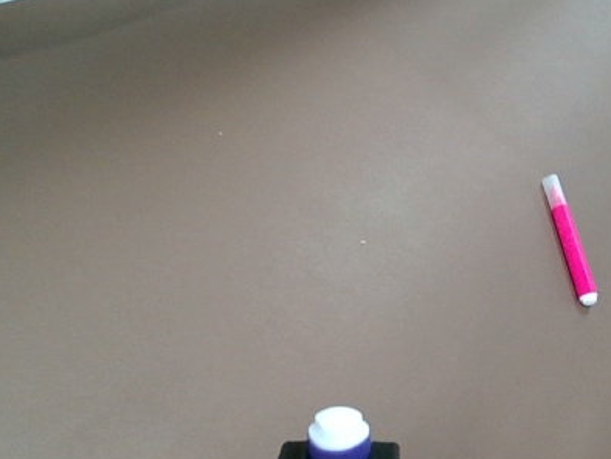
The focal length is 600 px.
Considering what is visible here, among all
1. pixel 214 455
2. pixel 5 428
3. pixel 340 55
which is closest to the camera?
pixel 5 428

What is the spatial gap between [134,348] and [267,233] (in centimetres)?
11.9

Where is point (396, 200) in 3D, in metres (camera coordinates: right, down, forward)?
(0.073, -0.023, 0.475)

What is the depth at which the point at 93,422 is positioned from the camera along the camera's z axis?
31.7 centimetres

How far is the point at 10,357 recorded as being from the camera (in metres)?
0.324

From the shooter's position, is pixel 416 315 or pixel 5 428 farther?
pixel 416 315

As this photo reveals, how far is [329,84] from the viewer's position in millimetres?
527

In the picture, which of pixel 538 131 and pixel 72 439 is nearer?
pixel 72 439

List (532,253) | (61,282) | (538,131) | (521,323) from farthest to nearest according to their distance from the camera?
(538,131) → (532,253) → (521,323) → (61,282)

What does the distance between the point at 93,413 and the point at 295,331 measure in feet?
0.407

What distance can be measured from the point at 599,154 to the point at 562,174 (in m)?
0.079

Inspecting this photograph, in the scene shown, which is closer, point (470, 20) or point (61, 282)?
point (61, 282)

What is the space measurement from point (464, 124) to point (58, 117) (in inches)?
13.54

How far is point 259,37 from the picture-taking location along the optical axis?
1.743 ft

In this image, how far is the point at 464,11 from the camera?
0.678 metres

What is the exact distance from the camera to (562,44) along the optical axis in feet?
2.348

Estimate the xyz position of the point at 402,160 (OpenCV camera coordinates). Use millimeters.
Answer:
(82, -58, 503)

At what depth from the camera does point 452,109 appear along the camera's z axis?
0.568 meters

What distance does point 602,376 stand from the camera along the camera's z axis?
44.1 cm

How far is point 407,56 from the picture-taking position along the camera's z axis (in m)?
0.591

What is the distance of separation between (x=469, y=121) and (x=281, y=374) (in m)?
0.326

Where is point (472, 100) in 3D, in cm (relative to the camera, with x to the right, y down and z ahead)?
(16.6, -12.9, 58.7)

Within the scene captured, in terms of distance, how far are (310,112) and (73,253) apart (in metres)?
0.223
